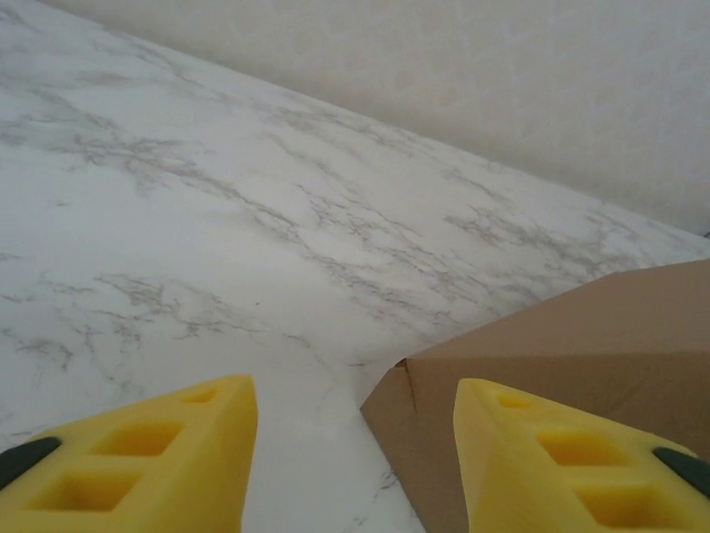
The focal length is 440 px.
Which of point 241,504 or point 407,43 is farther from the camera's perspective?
point 407,43

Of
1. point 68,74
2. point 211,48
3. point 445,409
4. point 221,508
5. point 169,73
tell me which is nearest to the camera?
point 221,508

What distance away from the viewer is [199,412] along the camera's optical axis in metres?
0.073

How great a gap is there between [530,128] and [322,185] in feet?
1.125

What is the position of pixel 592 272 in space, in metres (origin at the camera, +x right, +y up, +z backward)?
(0.267, -0.009, -0.481)

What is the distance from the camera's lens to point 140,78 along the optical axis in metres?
0.414

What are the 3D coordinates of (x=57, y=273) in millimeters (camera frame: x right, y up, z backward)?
(-170, -5, -247)

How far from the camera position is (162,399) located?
0.078 m

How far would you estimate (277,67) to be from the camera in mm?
507

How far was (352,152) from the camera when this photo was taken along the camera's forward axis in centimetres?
46.3

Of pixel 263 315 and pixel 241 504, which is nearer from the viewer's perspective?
pixel 241 504

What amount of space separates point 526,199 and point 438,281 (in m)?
0.247

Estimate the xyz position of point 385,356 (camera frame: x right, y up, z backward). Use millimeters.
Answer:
(22, -62, -294)

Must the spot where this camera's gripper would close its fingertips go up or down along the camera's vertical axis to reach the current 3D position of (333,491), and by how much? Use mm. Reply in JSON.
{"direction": "down", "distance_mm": 87}

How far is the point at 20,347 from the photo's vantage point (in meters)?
0.214

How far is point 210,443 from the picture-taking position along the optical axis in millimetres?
68

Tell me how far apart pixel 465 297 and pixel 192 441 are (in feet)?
1.069

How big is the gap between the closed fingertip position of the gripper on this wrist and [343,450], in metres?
0.161

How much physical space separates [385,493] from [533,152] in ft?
1.738

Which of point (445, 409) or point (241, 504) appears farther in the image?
point (445, 409)

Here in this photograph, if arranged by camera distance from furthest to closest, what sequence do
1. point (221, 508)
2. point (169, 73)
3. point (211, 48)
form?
1. point (211, 48)
2. point (169, 73)
3. point (221, 508)

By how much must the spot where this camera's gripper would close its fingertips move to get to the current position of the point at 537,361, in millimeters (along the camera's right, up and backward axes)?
(72, -9, -77)

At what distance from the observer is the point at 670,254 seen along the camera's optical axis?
1.967ft

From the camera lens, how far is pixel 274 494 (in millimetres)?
210

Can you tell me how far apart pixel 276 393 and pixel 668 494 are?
0.704 ft

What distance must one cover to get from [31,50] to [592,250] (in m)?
0.614

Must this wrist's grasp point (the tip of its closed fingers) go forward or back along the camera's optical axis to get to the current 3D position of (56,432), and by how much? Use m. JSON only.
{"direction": "back", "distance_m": 0.027}
